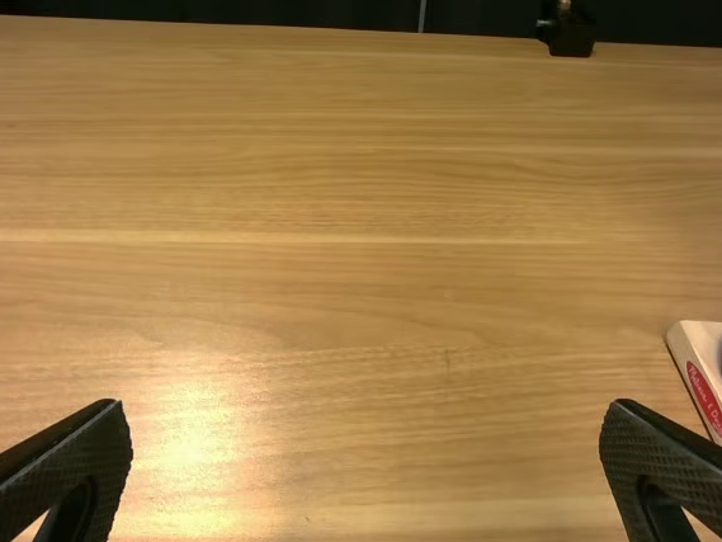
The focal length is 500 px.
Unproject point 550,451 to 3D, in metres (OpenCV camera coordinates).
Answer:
(0.084, 0.080, 0.221)

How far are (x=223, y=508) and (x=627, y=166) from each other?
0.372 meters

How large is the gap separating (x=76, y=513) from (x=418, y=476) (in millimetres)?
164

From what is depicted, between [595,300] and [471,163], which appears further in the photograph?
[471,163]

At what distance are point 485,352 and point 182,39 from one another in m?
0.458

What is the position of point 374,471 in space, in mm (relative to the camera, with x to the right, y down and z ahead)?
(6, 84, 210)

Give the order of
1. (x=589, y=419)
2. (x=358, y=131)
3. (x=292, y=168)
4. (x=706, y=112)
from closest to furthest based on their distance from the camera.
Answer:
(x=589, y=419) → (x=292, y=168) → (x=358, y=131) → (x=706, y=112)

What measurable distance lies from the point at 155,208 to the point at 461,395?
0.222 m

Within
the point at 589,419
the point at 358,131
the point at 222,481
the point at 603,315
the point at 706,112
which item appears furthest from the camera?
the point at 706,112

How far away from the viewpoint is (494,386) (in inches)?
9.54

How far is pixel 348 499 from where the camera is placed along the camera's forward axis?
201mm

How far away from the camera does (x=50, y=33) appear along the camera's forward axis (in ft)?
1.652

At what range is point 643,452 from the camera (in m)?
0.071

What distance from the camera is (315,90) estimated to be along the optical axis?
0.446 meters

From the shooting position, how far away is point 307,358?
0.247 m

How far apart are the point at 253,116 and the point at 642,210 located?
307mm

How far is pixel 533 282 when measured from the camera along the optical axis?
29.4 cm

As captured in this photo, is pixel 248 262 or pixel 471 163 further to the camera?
pixel 471 163

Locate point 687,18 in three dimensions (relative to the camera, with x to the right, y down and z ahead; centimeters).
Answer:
(38.7, -30.0, 57.8)

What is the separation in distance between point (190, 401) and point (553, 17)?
0.547m

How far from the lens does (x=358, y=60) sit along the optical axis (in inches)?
19.66

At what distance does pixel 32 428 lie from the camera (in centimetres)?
21.3
